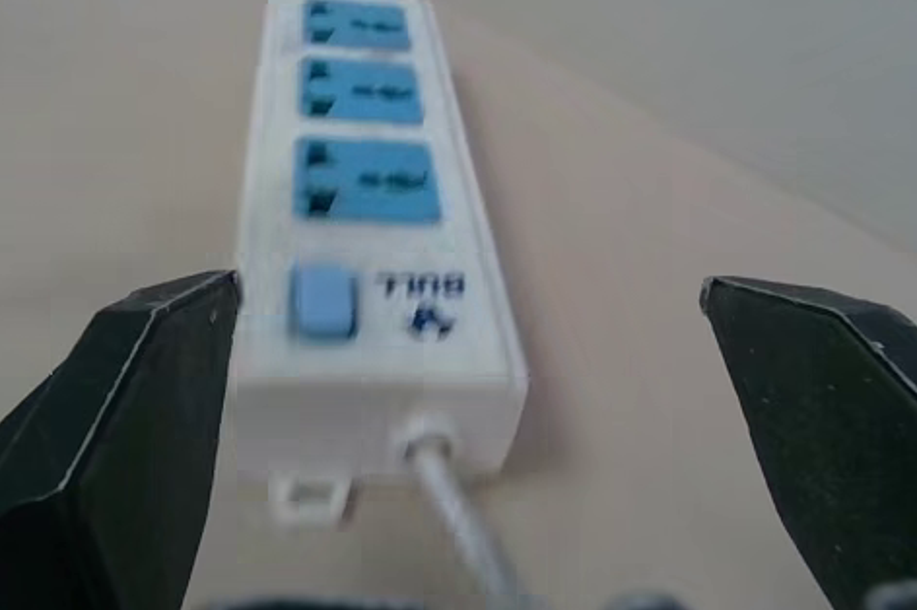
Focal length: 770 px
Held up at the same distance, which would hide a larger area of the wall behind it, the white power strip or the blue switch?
the white power strip

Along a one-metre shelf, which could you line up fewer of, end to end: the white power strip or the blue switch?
the white power strip

